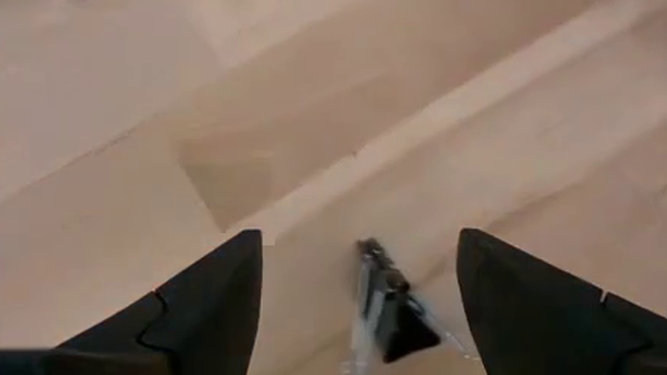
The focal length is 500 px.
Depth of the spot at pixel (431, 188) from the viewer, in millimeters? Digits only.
164
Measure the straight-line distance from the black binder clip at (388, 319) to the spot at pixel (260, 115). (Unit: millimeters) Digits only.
79
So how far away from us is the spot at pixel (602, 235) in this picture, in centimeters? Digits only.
16.2
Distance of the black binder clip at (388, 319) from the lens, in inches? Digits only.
6.0
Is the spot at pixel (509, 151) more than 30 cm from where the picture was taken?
no
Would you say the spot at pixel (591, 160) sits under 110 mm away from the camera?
no
